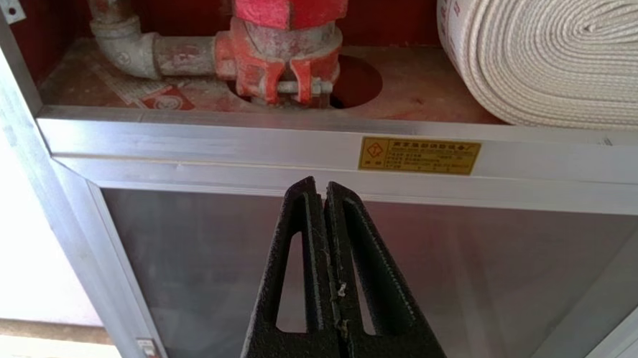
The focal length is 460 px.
Question: Which one is farther, camera-wise: the point at x=93, y=52 or the point at x=269, y=121?
Answer: point at x=93, y=52

Question: Depth reading at the point at x=353, y=10 in mm?
Answer: 473

Question: distance from camera to the point at x=89, y=236 in mm?
Answer: 466

